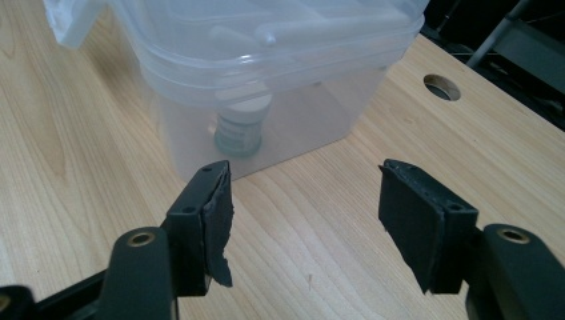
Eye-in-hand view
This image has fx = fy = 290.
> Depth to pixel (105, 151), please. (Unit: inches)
About 8.6 inches
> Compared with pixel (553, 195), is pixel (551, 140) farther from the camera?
Yep
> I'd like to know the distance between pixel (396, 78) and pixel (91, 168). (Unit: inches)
About 13.0 inches
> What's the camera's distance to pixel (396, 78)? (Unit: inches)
About 13.9 inches
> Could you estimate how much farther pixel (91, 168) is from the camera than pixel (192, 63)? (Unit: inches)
About 2.8 inches
